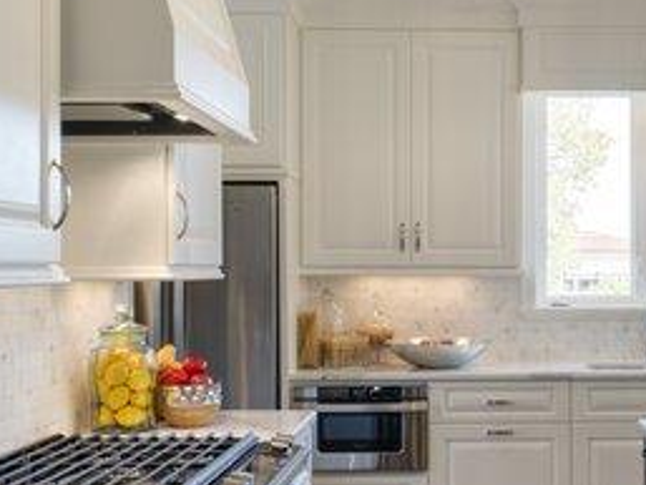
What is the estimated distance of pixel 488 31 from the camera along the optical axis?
15.2 ft

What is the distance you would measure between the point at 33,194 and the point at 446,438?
287 centimetres

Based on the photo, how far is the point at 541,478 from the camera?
428 cm

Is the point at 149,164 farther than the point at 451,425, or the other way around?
the point at 451,425

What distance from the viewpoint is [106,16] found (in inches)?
78.6

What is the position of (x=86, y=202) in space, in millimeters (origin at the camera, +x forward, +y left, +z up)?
(2810, 619, 106)

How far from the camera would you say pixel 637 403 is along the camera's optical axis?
167 inches

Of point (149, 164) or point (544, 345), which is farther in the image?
point (544, 345)

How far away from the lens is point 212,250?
3247 mm

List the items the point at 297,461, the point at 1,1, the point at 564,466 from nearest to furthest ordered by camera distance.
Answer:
the point at 1,1
the point at 297,461
the point at 564,466

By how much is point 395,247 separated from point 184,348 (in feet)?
3.50

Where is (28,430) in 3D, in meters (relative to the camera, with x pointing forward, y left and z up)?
(2.64, 0.72, -0.47)

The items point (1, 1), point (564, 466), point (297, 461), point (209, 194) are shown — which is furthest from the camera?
point (564, 466)

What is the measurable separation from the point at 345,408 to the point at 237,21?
174cm

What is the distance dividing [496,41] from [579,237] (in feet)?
3.59

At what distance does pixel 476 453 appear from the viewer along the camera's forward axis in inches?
170

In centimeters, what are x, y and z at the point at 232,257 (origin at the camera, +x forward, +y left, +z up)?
(433, 37, -6)

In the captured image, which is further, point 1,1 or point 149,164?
point 149,164

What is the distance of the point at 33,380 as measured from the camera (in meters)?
2.68

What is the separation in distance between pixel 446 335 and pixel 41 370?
8.35 ft

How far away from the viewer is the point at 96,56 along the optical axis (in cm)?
199

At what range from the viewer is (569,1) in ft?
14.8

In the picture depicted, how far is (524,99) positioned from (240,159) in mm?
1439
